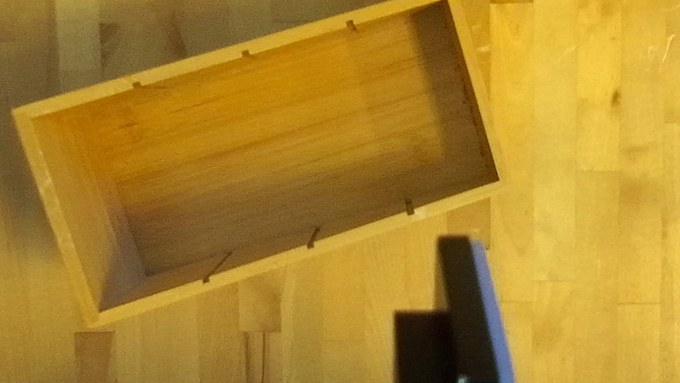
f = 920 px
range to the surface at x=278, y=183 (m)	0.606
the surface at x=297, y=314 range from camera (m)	0.623
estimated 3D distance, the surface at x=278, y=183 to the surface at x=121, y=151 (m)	0.104
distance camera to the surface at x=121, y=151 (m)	0.606
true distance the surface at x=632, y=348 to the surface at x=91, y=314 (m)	0.350
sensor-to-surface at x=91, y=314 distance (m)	0.509
